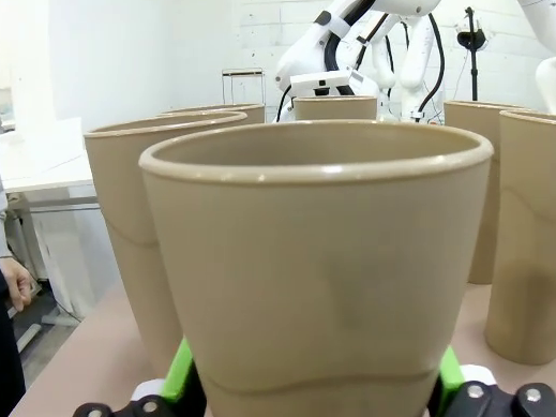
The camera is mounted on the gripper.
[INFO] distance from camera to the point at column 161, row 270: 18.7 cm
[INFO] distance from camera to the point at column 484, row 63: 306.8 cm
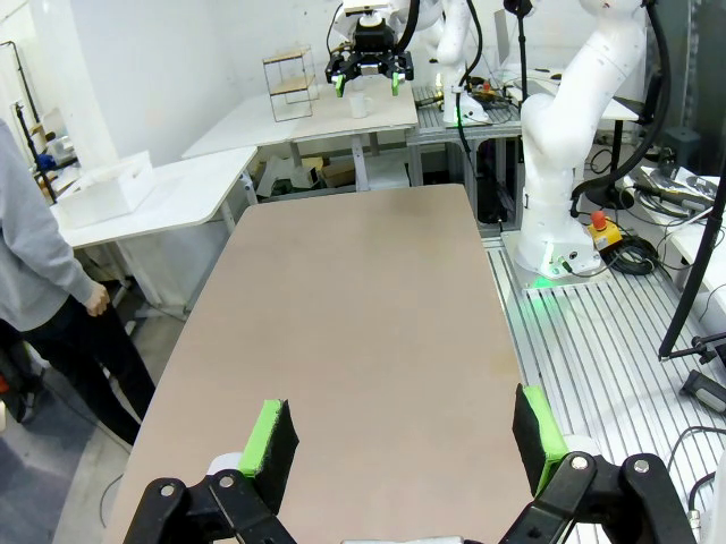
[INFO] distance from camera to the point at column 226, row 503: 8.3 cm
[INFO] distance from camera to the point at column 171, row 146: 219.5 cm
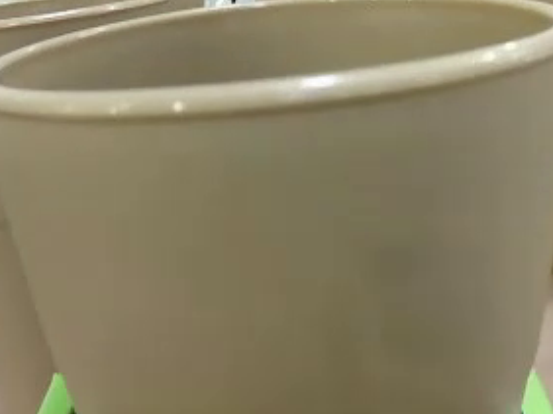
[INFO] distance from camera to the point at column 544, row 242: 7.9 cm
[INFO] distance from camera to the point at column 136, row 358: 7.3 cm
